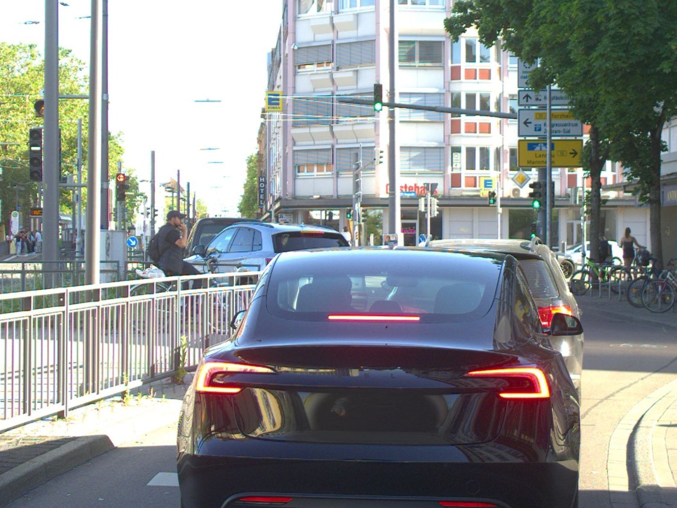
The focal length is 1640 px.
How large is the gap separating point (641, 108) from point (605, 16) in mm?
5071

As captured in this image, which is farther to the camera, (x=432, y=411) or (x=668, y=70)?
(x=668, y=70)

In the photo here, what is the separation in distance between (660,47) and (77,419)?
1854cm

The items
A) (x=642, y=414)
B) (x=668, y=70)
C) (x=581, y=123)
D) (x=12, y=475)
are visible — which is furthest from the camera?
(x=581, y=123)

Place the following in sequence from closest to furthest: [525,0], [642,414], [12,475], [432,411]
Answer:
[432,411]
[12,475]
[642,414]
[525,0]

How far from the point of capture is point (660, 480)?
10.1 meters

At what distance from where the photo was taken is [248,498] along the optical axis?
22.8ft

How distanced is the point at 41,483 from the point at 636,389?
7989 mm

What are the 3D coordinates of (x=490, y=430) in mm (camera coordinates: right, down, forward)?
(631, 725, 6791)

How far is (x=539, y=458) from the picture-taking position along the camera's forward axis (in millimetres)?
6916

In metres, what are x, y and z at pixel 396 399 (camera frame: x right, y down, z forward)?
(0.24, 0.60, 6.84)

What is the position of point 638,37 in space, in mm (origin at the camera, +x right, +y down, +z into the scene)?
(5148, -3706, 28259)

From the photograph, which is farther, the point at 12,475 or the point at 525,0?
the point at 525,0

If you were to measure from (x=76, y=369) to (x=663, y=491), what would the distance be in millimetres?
4329

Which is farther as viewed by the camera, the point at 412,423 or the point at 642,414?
the point at 642,414

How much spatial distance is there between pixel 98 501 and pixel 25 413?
5.54ft

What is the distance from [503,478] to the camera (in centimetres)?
683

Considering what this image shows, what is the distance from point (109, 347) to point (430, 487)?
5.96 metres

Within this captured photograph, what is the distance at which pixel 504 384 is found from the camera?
6889 mm

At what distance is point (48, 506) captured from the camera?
902 cm

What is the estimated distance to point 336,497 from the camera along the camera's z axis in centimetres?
675

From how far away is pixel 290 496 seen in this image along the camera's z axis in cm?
680

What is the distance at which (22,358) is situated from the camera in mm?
10610
